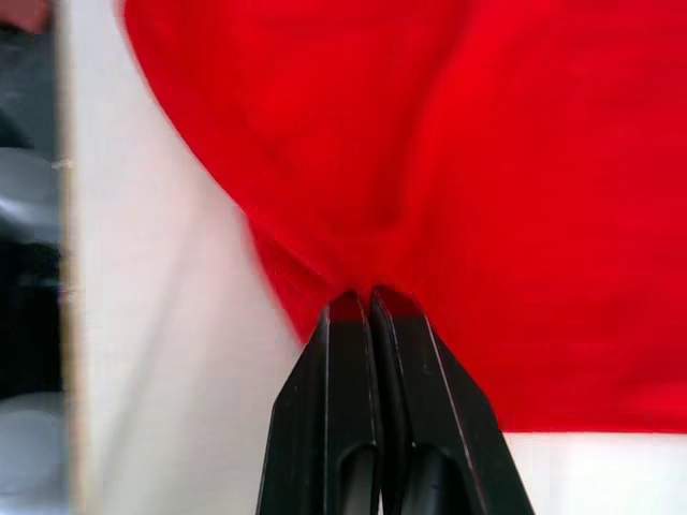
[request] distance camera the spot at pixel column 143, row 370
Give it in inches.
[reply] 6.8 in
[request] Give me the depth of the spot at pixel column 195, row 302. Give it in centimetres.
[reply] 17.8 cm
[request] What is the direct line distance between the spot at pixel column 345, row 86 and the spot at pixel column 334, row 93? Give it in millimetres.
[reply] 6 mm
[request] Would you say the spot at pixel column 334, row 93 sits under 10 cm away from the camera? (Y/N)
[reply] N
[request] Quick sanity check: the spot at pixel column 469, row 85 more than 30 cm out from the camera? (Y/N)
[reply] N
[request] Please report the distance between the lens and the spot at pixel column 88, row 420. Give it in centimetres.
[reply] 16.4 cm
